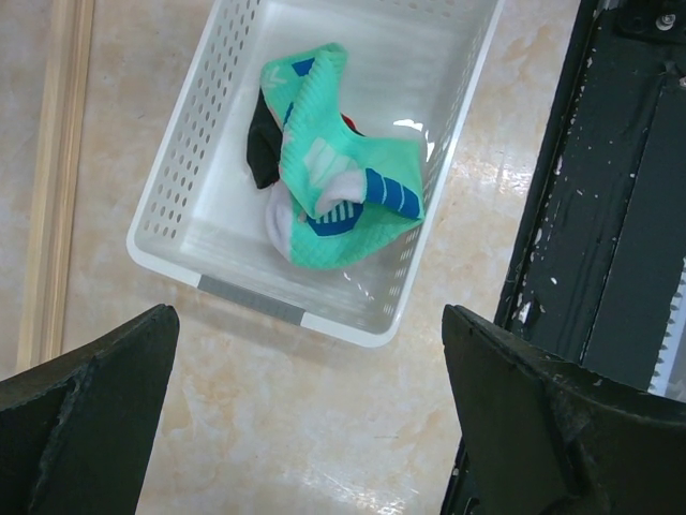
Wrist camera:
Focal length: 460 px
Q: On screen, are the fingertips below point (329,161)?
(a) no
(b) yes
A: (b) yes
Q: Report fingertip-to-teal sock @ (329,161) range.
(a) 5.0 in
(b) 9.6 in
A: (b) 9.6 in
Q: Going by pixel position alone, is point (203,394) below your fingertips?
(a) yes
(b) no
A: (a) yes
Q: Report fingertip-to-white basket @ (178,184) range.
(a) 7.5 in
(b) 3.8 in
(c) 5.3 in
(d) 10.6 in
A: (d) 10.6 in
